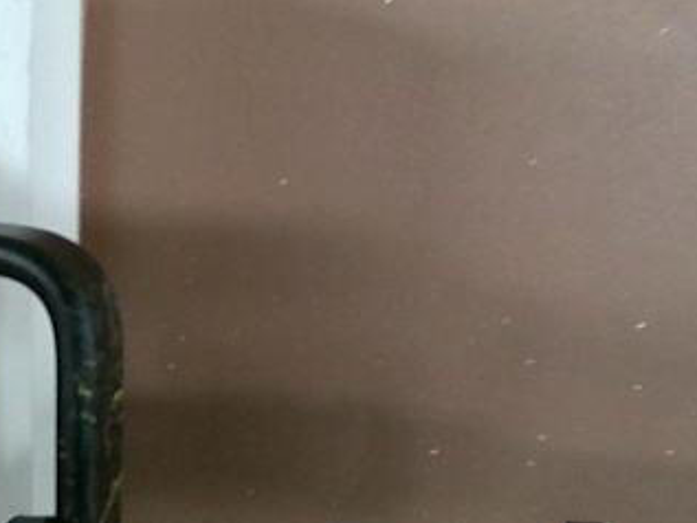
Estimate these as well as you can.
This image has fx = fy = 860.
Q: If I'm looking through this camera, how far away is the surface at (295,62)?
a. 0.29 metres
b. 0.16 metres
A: a
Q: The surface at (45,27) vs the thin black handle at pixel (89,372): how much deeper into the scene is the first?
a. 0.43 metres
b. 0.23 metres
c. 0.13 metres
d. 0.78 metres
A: c
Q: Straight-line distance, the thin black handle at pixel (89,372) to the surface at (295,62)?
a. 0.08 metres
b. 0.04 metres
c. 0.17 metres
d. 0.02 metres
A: c
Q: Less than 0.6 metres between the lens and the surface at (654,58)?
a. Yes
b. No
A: a
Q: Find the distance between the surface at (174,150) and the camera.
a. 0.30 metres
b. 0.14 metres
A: a
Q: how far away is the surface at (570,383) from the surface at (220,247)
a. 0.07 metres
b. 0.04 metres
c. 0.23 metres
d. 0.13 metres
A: d
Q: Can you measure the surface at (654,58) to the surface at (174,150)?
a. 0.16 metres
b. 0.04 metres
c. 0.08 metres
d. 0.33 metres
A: a
